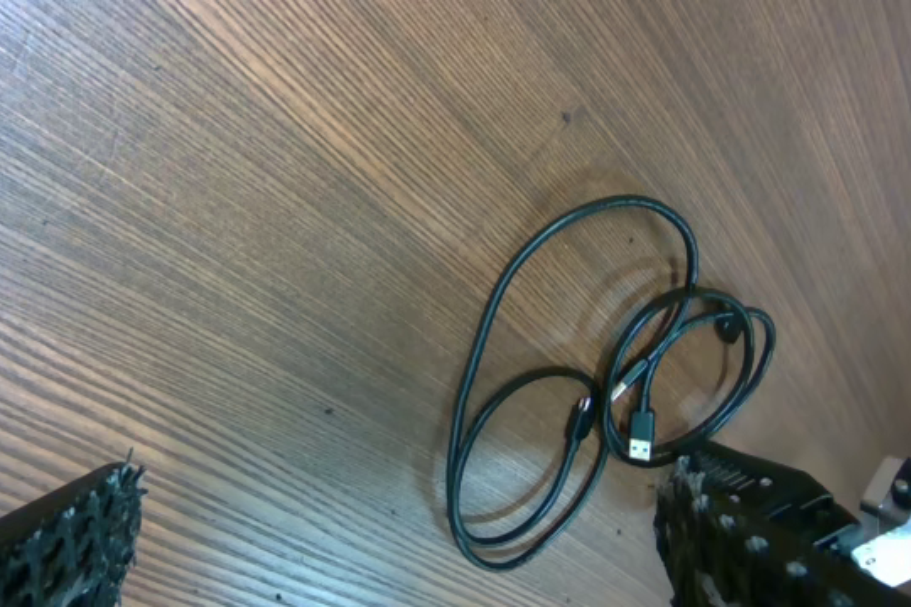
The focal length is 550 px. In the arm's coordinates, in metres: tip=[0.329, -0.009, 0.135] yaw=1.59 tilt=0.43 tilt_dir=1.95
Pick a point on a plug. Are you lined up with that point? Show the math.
Plug: at (643, 420)
Going straight down, the gripper lands at: (260, 282)
Error right in the picture ≈ 0.228 m
Error up in the picture ≈ -0.110 m
Picture right, in the arm's axes = (cos(yaw), sin(yaw)) = (cos(1.59), sin(1.59)) = (-0.019, 1.000)
Picture up, in the arm's axes = (-sin(yaw), cos(yaw)) = (-1.000, -0.019)
Move = error right · picture right + error up · picture up = 0.228 · (-0.019, 1.000) + (-0.110) · (-1.000, -0.019) = (0.106, 0.230) m
New position = tip + move = (0.329, -0.009) + (0.106, 0.230) = (0.435, 0.221) m
Length of the move = √(0.106² + 0.230²) = 0.253 m
Lined up (within 0.02 m)? 0.253 ≥ 0.02, so no
